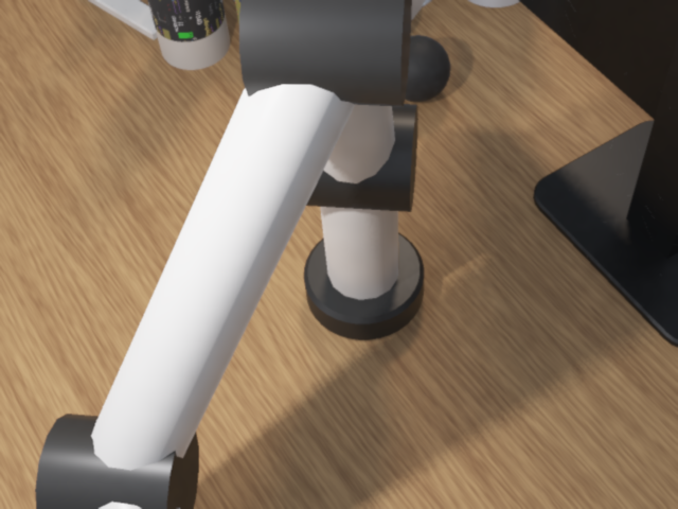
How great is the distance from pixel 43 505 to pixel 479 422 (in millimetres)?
356

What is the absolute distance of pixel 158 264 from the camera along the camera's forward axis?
0.949 m

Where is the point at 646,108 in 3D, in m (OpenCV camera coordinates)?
(0.264, -0.125, 0.875)

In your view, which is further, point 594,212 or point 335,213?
point 594,212

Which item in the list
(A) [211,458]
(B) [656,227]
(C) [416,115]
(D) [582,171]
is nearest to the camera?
(C) [416,115]

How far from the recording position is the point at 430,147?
1.013m

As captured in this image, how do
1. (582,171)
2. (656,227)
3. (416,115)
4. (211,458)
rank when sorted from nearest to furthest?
1. (416,115)
2. (211,458)
3. (656,227)
4. (582,171)

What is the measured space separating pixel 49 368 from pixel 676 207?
1.828ft

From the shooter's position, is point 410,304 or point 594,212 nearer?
point 410,304

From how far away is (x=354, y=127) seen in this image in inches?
25.16

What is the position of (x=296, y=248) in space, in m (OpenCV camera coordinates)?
(-0.040, -0.005, 0.951)

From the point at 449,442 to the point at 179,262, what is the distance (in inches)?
12.69

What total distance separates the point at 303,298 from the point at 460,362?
15.3 cm

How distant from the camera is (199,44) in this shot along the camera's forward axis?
1068mm

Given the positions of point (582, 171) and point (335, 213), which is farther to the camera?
point (582, 171)

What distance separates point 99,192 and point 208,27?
0.209 meters

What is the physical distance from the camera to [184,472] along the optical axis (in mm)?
687

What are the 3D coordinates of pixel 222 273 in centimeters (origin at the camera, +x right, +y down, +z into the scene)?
(-6.9, 1.1, 60.2)

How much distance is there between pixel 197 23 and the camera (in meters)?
1.046

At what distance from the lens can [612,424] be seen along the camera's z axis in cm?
83.1

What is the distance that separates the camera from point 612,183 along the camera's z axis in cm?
96.1

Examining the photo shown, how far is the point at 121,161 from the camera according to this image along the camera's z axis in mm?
1025

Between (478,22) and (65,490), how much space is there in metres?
0.693
